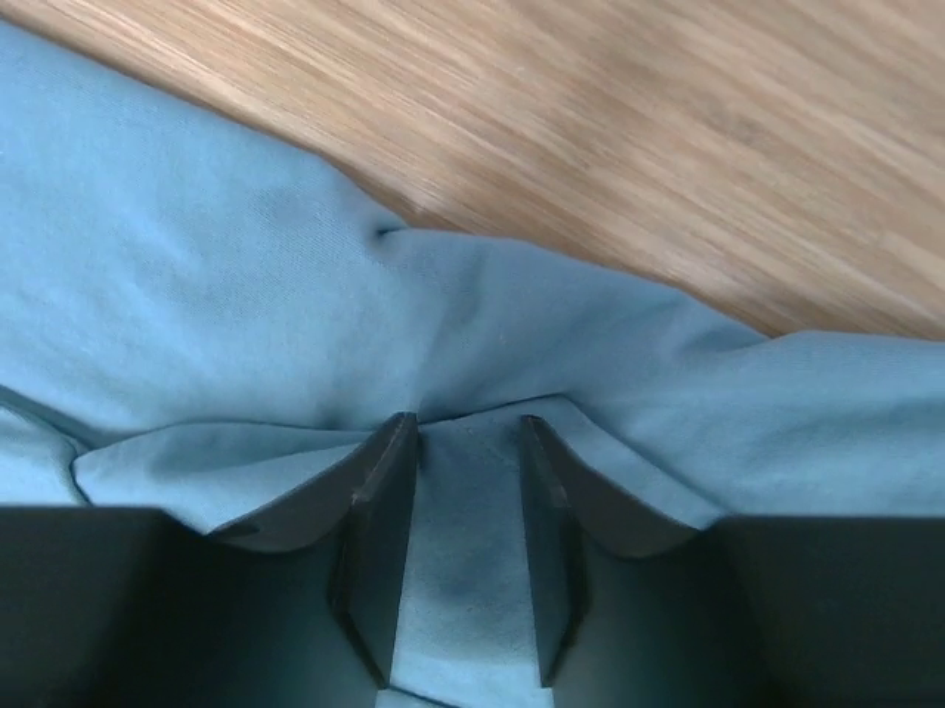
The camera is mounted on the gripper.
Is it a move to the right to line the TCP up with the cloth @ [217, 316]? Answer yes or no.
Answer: No
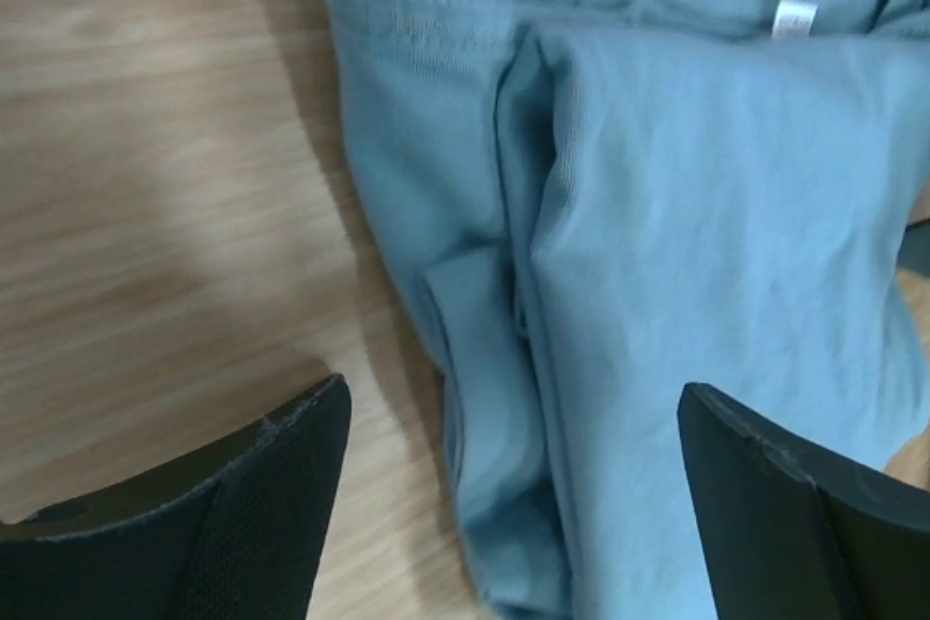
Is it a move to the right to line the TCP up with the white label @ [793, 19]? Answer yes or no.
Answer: Yes
